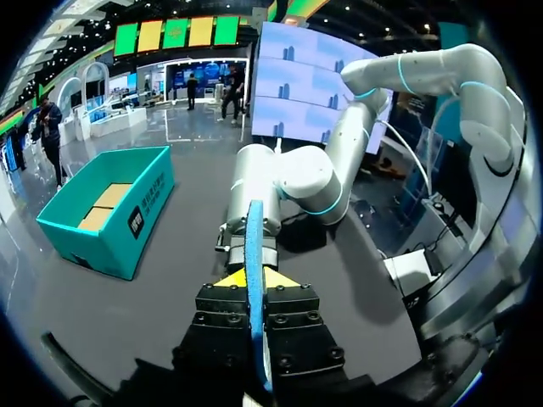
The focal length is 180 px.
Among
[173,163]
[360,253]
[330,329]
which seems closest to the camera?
[330,329]

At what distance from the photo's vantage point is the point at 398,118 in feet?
12.77

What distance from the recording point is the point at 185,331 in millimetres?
228

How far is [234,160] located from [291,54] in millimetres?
1577

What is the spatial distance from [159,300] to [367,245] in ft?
1.73

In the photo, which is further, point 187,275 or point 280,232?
point 280,232

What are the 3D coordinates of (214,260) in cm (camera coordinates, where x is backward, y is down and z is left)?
(-36.1, 12.6, 10.7)

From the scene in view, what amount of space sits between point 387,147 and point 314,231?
5444 millimetres

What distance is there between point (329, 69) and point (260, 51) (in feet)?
2.57

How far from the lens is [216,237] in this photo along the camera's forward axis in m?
0.41

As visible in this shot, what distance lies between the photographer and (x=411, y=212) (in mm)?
1740

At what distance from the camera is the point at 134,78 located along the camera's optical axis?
414.9cm

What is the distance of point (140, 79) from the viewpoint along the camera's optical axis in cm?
443.4

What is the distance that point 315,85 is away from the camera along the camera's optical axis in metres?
1.64

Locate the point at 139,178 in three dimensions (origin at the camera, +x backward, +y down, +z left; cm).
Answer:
(-32.5, -5.2, 27.4)

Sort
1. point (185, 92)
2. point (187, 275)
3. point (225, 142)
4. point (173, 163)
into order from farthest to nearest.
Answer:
point (185, 92)
point (225, 142)
point (173, 163)
point (187, 275)

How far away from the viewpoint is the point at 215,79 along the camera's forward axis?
5746 mm

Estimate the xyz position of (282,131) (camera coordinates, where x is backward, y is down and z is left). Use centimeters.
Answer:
(-200.4, -83.7, -21.1)

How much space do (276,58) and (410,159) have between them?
191.82 inches

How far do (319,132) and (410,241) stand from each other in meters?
1.61

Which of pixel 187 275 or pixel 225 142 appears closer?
pixel 187 275

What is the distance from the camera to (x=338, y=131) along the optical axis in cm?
37.4

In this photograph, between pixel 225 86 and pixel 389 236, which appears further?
pixel 225 86
